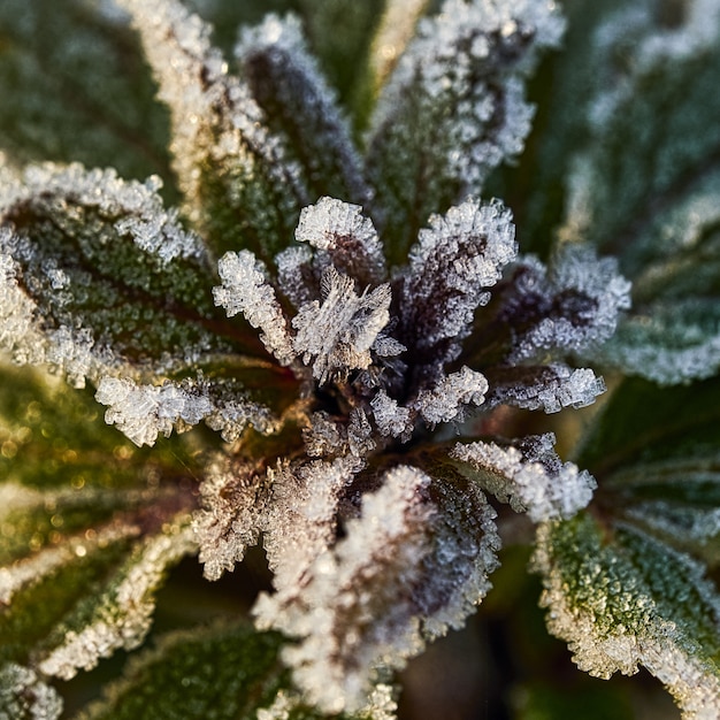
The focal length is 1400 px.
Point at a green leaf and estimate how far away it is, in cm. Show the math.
Location: (300, 108)
Endpoints: (259, 28), (358, 203)
Size in the image = sqrt((358 - 259)**2 + (203 - 28)**2) = 201 px
Real size ~ 1.4 cm
Distance = focal length * real size / size in the image = 1400 * 1.4 / 201 = 9.8 cm
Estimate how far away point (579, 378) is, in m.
0.09
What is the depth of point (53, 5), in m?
0.13
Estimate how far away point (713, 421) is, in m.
0.11
